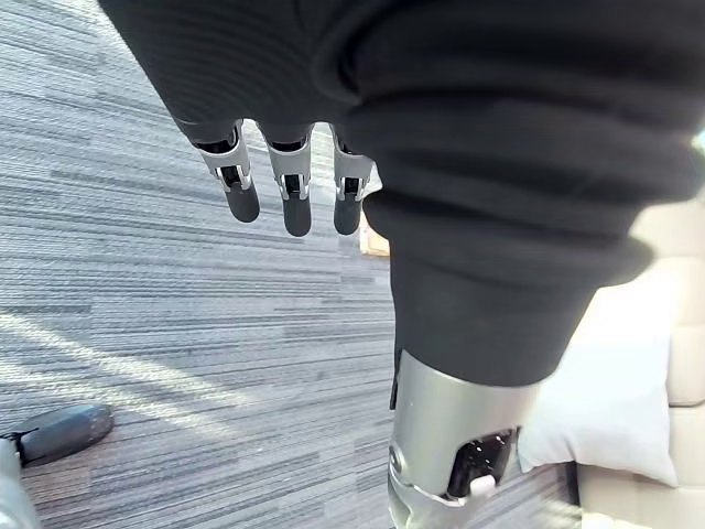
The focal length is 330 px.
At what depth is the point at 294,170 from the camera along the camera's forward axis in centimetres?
15.8

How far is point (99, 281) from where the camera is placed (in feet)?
1.77

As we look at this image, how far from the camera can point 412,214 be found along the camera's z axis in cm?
5.8

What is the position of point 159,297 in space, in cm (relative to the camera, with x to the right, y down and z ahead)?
(-35.2, 3.9, 57.9)

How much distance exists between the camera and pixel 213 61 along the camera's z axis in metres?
0.07

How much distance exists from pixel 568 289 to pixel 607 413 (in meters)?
1.29

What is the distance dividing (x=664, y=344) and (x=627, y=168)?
1324 mm

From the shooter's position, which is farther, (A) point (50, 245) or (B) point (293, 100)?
(A) point (50, 245)

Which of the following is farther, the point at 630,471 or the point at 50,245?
the point at 630,471

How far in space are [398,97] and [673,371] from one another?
142.2 cm

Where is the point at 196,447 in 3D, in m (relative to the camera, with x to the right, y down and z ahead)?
(-0.290, 0.304, 0.585)

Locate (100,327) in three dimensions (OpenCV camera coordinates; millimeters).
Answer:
(-419, 86, 535)

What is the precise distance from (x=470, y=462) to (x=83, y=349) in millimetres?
644

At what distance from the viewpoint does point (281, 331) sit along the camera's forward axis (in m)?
0.69

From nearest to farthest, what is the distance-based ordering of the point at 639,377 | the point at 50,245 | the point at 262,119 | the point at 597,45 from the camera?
the point at 597,45 → the point at 262,119 → the point at 50,245 → the point at 639,377

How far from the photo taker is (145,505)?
0.54m

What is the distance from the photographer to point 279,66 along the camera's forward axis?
0.06 m

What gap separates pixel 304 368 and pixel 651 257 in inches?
27.65

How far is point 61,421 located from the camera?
48.7 centimetres

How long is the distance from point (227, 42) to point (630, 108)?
6.5 centimetres

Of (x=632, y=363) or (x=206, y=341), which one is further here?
(x=632, y=363)

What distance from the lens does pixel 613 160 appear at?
0.155 feet

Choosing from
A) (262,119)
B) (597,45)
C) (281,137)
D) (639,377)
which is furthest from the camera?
(639,377)
